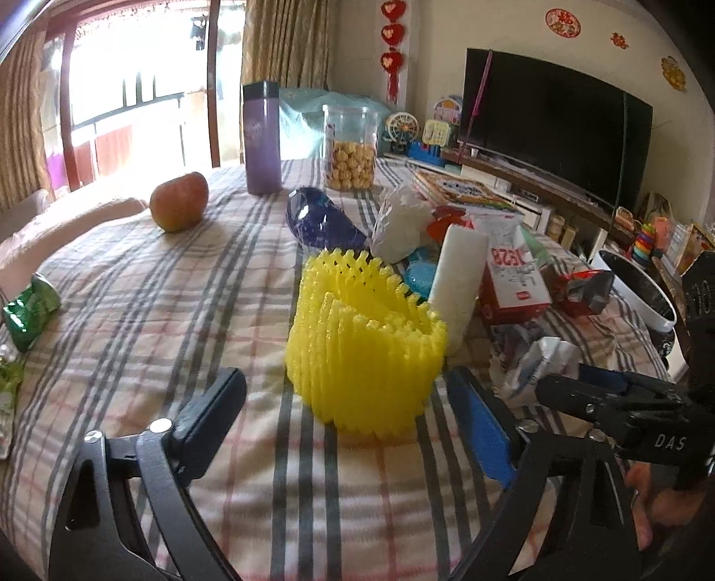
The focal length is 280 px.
(1) The spot at pixel (220, 147) or the spot at pixel (309, 183): which one is nearer the camera?
Solution: Going with the spot at pixel (309, 183).
(2) Is there a checked tablecloth in view?
Solution: yes
(3) Find a TV. Give the pixel, then the depth in inches. (Use "skip" if it's out of view.)
Solution: (554, 134), 39.7 inches
